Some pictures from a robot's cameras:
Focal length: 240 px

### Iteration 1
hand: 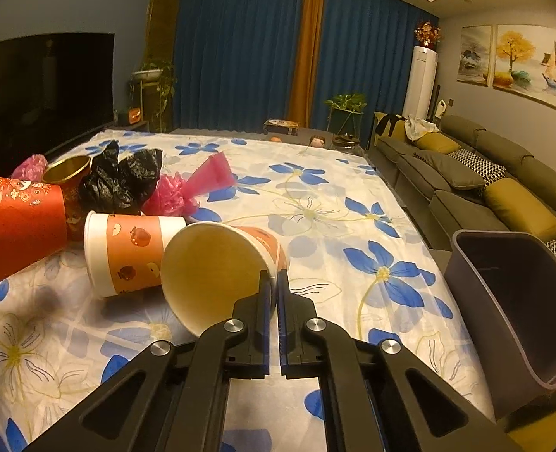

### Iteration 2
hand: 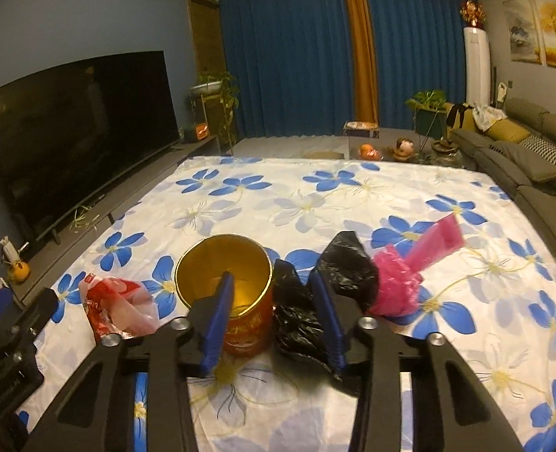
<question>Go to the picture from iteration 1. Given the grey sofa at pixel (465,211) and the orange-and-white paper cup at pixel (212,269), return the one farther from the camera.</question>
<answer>It's the grey sofa.</answer>
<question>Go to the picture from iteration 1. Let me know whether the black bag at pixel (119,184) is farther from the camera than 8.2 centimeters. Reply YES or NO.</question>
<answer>YES</answer>
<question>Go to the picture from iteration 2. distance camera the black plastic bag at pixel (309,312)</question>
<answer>Its depth is about 15.6 centimeters.</answer>
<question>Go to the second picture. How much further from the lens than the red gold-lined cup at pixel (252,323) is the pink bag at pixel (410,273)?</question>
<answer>I'd say 3.3 centimeters.</answer>
